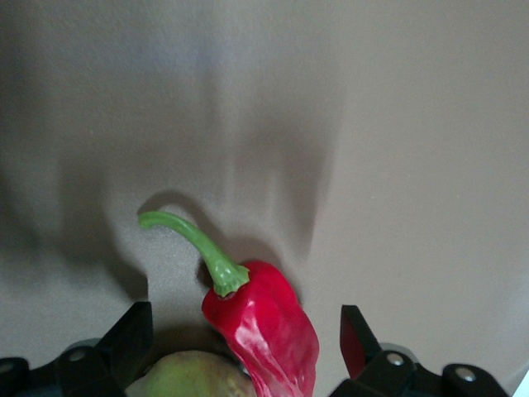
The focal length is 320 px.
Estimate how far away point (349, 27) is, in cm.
13.0
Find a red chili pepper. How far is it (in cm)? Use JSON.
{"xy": [250, 305], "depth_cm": 13.5}
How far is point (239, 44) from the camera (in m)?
0.12
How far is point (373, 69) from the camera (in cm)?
14.1
